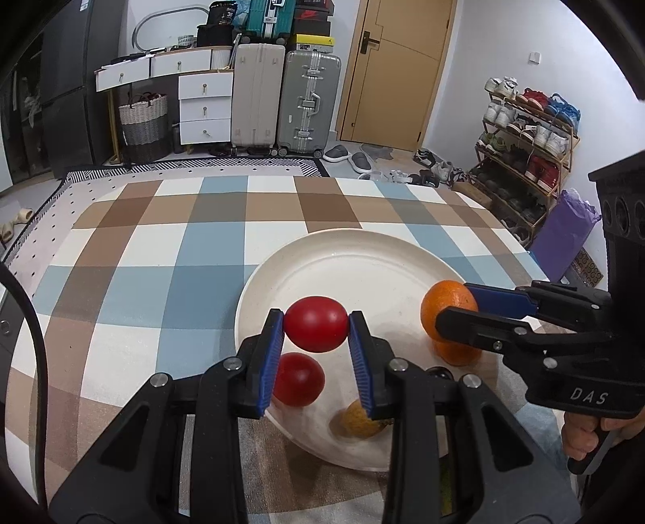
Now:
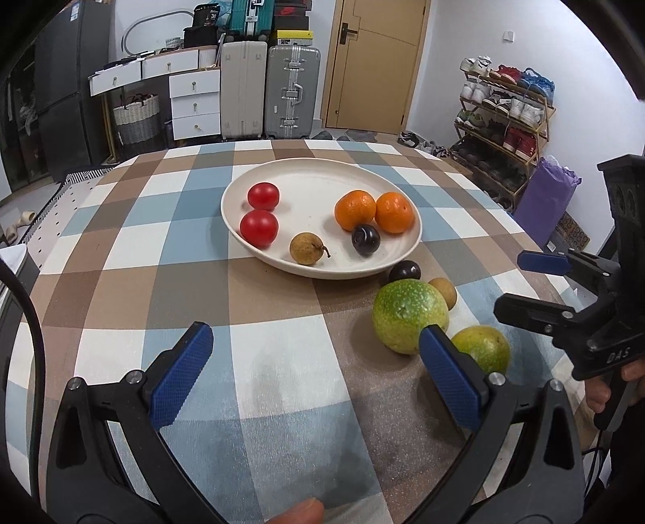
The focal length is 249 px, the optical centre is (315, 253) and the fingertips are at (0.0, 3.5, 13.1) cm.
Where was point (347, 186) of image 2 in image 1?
[402, 270]
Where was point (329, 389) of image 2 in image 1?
out of view
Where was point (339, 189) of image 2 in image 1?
[392, 274]
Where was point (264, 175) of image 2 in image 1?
[295, 258]
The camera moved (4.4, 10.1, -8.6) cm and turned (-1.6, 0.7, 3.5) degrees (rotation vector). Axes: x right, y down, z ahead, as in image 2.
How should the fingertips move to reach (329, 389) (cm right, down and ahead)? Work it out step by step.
Match in image 1: out of view, so can't triangulate
Estimated depth ≈ 14.8 cm
Right of the camera ≈ 0.9 cm
Down from the camera ≈ 9.1 cm
From the fingertips = (right, down, depth) − fingertips = (0.9, 9.1, 14.8) − (0.0, 3.5, 13.1) = (0.9, 5.6, 1.7) cm
Between the fingers? no
